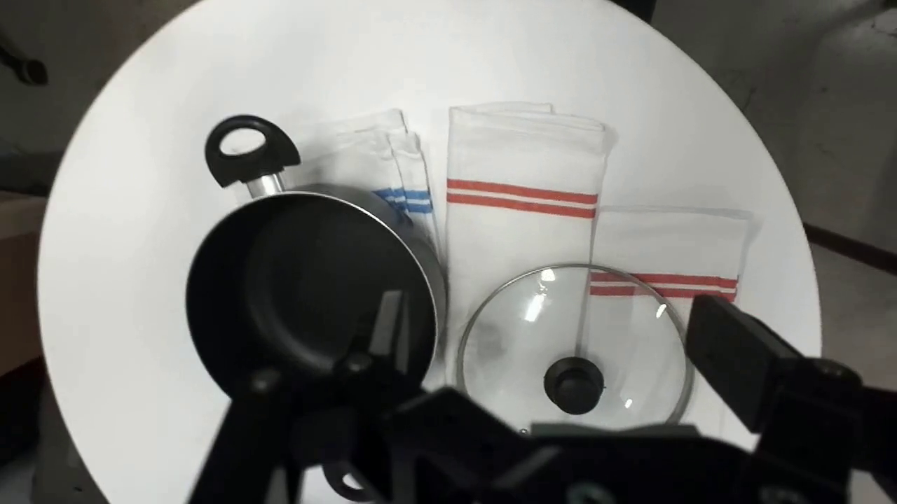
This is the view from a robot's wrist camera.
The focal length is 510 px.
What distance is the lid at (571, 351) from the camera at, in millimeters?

From where the picture was taken, the lid at (571, 351) is about 563 millimeters away.

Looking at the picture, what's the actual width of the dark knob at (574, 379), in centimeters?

A gripper closing on the dark knob at (574, 379) needs an opening of about 5.8 centimeters.

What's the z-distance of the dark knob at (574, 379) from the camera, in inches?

The dark knob at (574, 379) is at a depth of 20.3 inches.

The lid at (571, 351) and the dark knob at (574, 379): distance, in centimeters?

The 3D distance between the lid at (571, 351) and the dark knob at (574, 379) comes to 5.1 centimeters.

